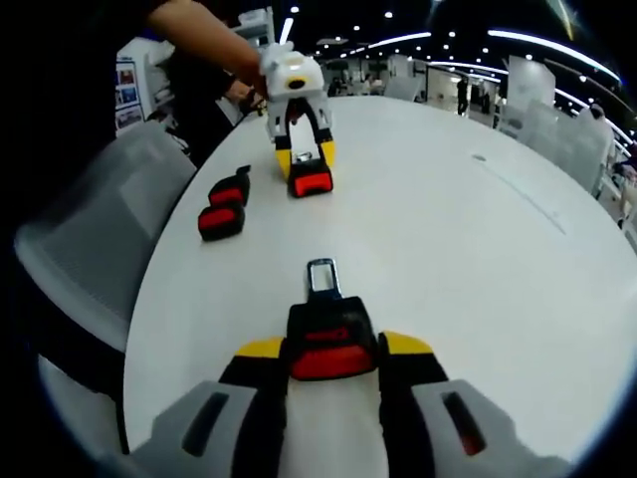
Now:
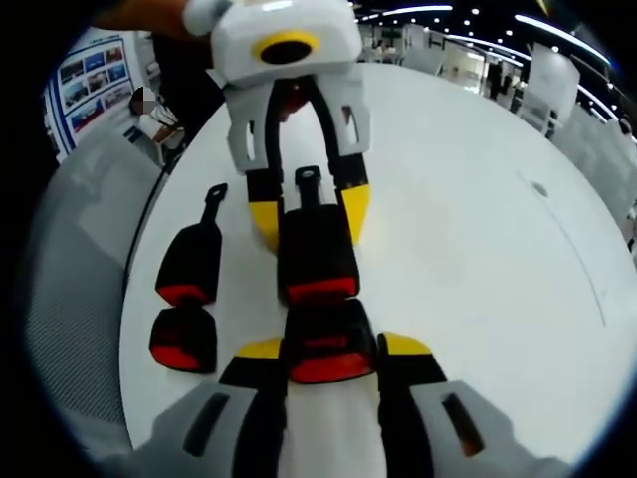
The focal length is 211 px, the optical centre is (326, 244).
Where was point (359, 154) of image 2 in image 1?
[328, 128]
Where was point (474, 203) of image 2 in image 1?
[412, 161]
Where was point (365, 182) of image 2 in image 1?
[332, 139]
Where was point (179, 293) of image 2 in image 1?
[226, 195]
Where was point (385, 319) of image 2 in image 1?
[348, 199]
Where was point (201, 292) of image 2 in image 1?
[241, 193]
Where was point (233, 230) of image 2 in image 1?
[257, 181]
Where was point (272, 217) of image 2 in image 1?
[287, 159]
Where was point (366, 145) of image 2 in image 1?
[331, 124]
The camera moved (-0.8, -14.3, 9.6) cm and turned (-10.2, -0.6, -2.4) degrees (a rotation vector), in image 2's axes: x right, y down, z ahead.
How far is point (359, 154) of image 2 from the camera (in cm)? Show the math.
In image 1: (328, 128)
Lens distortion: too large to triangulate
Depth by eye ~ 13.1 cm
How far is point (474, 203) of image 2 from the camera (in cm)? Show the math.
In image 1: (412, 161)
Lens distortion: too large to triangulate
Depth by eye ~ 19.0 cm
